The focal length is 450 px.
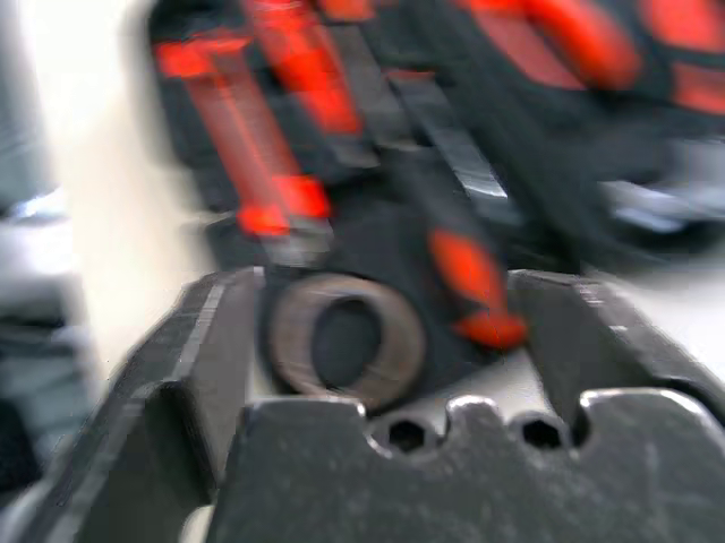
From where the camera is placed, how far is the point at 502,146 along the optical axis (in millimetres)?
199

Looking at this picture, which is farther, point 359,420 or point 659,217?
point 659,217

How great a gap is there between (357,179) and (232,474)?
6.56 inches

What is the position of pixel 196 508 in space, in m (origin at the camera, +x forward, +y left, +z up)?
(0.065, 0.024, -0.035)

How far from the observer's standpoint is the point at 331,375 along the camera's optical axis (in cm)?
17.2

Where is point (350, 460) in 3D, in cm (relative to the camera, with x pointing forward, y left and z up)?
(4.8, 0.1, -2.1)

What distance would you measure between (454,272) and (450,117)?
75 millimetres

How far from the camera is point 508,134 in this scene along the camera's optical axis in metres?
0.198

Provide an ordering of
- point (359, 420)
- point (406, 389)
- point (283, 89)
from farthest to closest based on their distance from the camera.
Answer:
point (283, 89), point (406, 389), point (359, 420)

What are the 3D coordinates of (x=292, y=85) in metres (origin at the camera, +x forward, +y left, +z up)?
(0.212, 0.031, 0.088)

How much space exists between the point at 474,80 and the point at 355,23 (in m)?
0.068

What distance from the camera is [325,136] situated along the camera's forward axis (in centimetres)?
20.3

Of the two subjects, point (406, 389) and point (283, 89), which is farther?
point (283, 89)

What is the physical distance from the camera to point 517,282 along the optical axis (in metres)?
0.103

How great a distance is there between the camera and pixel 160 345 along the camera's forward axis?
0.210ft

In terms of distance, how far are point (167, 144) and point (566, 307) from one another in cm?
18.5

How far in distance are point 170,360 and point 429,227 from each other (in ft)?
0.461

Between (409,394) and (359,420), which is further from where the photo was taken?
(409,394)

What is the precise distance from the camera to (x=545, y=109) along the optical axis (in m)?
0.197

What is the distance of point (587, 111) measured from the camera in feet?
0.648

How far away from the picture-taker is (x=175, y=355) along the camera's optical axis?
62 mm

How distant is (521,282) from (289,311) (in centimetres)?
10.1

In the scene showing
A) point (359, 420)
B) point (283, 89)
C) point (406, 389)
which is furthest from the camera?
point (283, 89)
